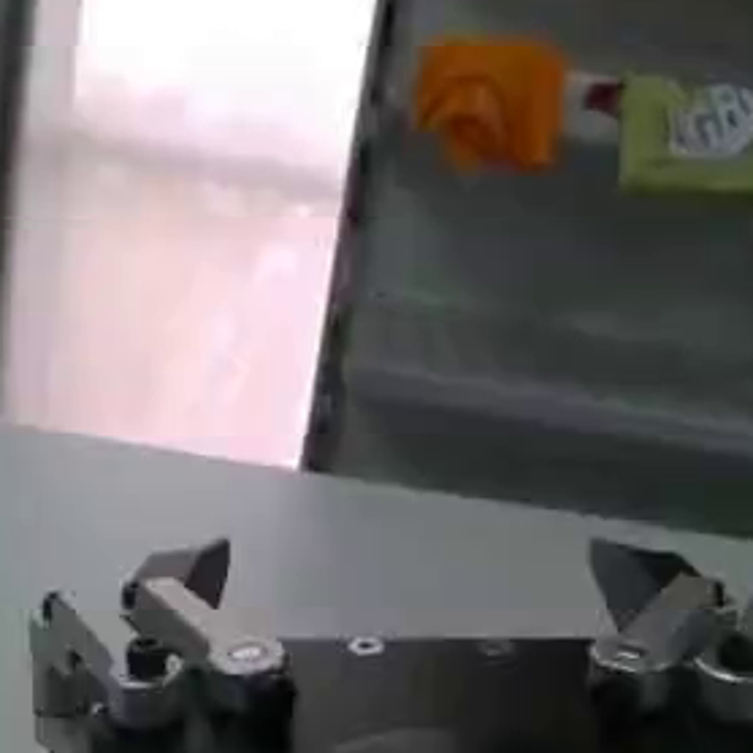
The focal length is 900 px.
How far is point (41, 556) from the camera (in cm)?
47.1
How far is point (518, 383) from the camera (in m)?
1.202
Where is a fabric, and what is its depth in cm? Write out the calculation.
Pixel: (486, 98)
Endpoints: (415, 100), (561, 106)
Span in the image = √((561 − 415)² + (106 − 100)²) = 146 px
Physical span ≈ 17.9 cm
Distance = focal length × physical span ÷ span in the image = 900 × 17.9 ÷ 146 = 110.3 cm
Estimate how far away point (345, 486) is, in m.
0.623
